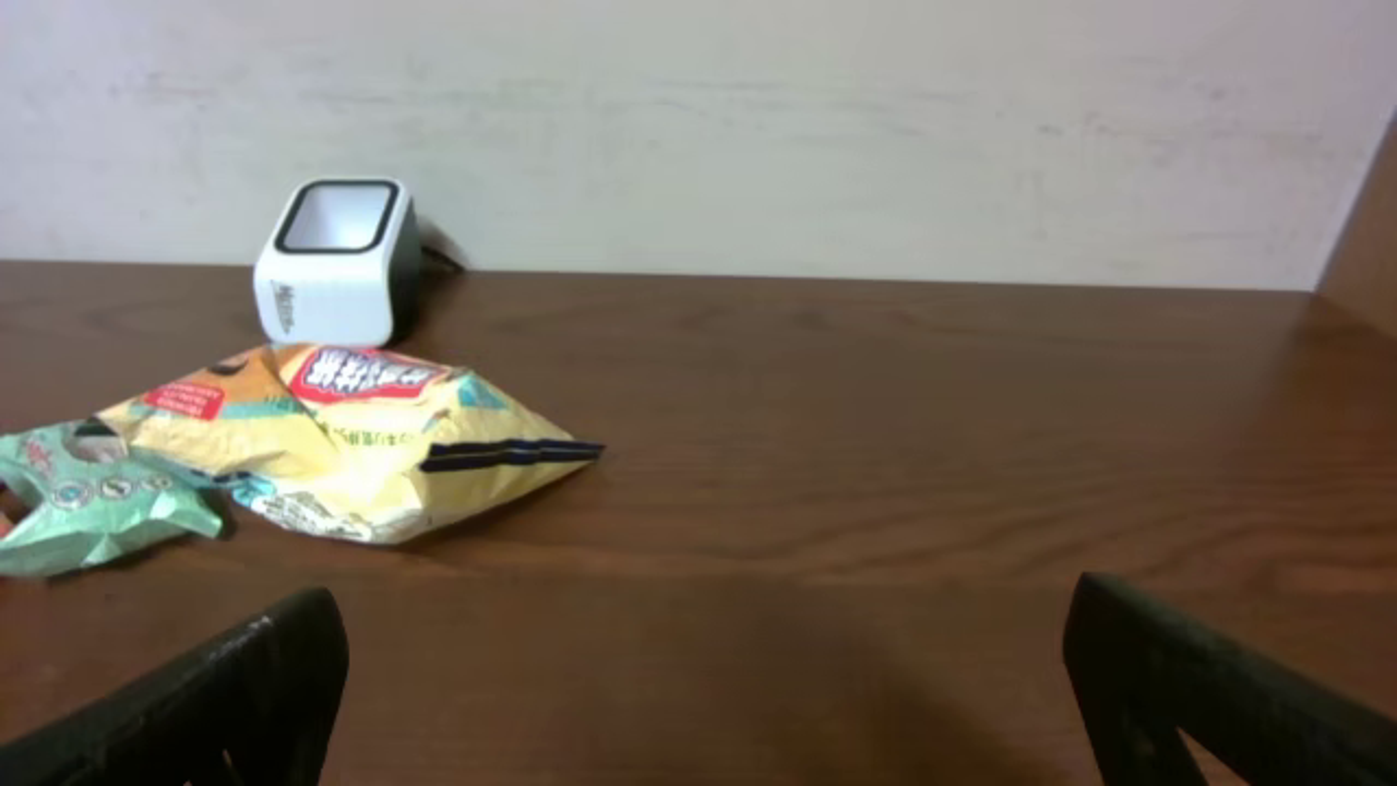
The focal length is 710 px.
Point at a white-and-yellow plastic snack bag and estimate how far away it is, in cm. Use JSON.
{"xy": [365, 444], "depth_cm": 32.6}
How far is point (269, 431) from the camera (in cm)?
33.0
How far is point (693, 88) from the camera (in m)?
0.54
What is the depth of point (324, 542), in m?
0.34
